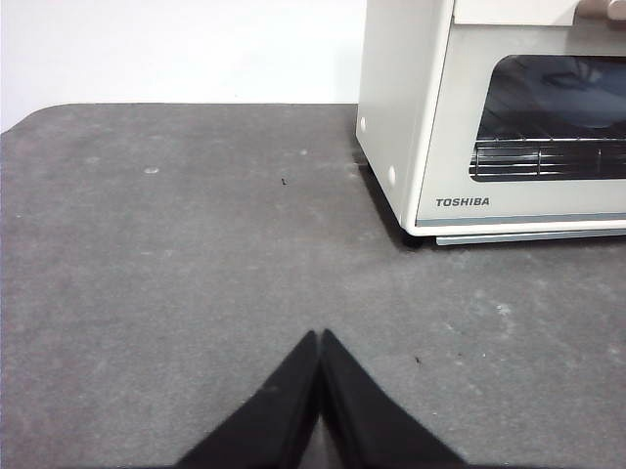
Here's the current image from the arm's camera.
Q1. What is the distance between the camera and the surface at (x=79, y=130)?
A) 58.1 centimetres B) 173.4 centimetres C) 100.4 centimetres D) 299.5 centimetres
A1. A) 58.1 centimetres

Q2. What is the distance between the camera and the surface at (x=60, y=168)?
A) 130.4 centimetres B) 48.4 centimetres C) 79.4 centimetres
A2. B) 48.4 centimetres

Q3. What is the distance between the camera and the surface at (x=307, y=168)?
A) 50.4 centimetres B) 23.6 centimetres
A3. A) 50.4 centimetres

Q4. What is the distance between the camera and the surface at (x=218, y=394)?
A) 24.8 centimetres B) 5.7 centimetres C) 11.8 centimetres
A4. A) 24.8 centimetres

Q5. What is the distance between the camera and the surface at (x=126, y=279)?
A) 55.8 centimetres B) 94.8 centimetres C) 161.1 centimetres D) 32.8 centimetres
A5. D) 32.8 centimetres

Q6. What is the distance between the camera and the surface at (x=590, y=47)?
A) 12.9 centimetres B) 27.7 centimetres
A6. B) 27.7 centimetres

